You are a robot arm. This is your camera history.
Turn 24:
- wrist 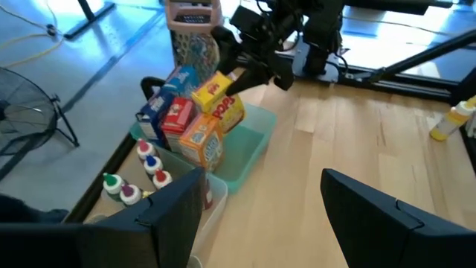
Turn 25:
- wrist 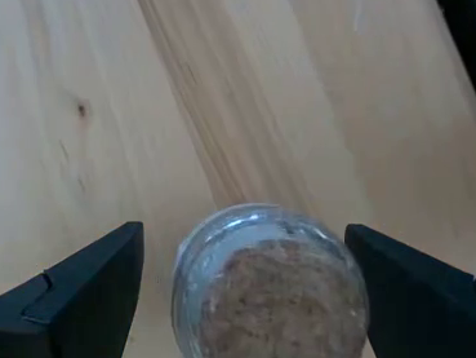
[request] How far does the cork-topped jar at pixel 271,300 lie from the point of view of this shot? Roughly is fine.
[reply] 7 cm
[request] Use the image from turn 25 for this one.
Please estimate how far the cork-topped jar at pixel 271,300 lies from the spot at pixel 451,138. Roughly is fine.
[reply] 10 cm
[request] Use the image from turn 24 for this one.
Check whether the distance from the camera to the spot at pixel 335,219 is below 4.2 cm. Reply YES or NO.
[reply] NO
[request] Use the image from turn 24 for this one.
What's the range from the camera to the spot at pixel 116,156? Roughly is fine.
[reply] 50 cm
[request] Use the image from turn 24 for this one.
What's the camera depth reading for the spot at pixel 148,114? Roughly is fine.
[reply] 42 cm
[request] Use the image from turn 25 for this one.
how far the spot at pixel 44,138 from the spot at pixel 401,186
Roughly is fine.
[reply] 12 cm
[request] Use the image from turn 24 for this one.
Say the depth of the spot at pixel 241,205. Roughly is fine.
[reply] 45 cm
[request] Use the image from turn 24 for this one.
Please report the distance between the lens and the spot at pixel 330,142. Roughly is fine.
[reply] 54 cm
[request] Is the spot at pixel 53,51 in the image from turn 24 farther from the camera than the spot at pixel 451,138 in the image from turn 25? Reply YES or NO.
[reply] YES
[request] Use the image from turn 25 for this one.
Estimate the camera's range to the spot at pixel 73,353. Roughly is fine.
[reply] 6 cm
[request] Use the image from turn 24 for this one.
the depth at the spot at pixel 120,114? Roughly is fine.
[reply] 177 cm
